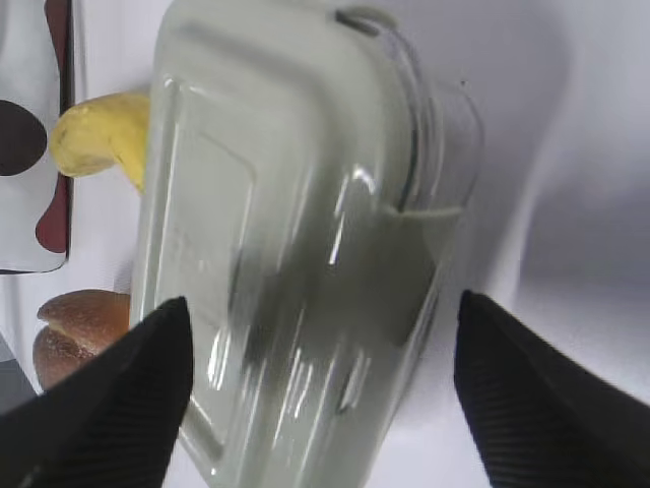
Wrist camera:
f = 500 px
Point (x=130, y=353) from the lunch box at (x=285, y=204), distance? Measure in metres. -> ~0.043 m
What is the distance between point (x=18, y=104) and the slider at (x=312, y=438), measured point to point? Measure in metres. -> I'd need a view that shows the slider, and this one doesn't.
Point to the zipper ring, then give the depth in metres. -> I don't see the zipper ring anywhere in the frame.
